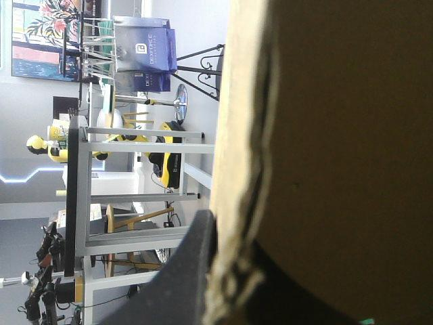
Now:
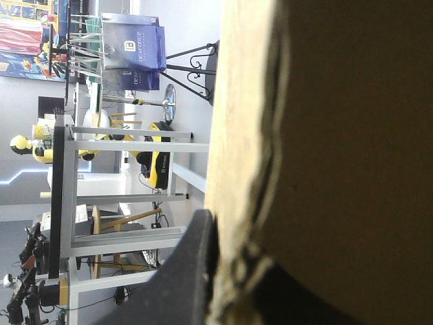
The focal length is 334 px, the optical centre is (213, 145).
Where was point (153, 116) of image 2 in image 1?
[165, 115]
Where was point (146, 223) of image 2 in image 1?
[159, 221]
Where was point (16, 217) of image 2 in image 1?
[33, 214]
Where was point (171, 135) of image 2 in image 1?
[182, 135]
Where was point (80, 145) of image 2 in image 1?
[93, 146]
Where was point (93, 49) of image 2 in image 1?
[106, 51]
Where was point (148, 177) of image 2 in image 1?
[160, 176]
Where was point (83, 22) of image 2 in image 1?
[96, 25]
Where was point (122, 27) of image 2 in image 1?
[134, 30]
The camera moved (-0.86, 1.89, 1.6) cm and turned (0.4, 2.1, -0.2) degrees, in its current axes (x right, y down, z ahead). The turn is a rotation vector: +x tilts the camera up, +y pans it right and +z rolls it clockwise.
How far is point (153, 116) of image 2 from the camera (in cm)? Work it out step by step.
In image 1: (165, 115)
Lens distortion: small
With the camera's turn undone = (165, 115) rotated by (-0.4, -2.1, 0.2) degrees = (153, 117)
Parallax in y = 117 - 116 = 1 px, too small to triangulate
Depth by eye ≈ 385.7 cm
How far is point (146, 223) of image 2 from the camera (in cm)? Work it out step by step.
In image 1: (159, 221)
Lens distortion: small
With the camera's turn undone = (159, 221) rotated by (-0.4, -2.1, 0.2) degrees = (146, 224)
Parallax in y = 224 - 223 = 1 px, too small to triangulate
Depth by eye ≈ 368.2 cm
